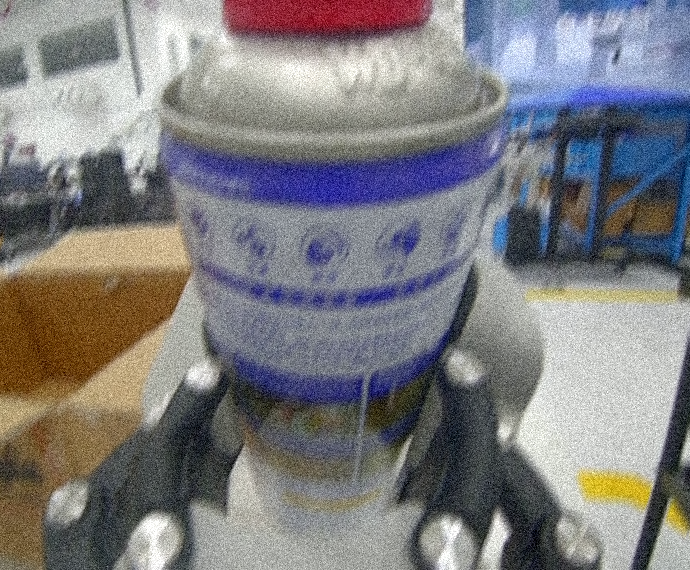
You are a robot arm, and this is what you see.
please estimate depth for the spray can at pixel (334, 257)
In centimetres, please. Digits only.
6
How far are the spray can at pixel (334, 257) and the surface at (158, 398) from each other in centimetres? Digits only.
6
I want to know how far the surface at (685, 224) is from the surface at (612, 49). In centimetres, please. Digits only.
153
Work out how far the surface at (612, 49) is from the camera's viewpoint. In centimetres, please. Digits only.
212
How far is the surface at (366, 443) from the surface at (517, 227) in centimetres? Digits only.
272
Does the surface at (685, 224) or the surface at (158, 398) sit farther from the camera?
surface at (685, 224)
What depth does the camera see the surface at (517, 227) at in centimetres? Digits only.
255
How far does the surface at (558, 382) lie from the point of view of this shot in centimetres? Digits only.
157
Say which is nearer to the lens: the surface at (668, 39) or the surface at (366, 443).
surface at (366, 443)
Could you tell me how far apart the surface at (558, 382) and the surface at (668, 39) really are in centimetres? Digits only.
202
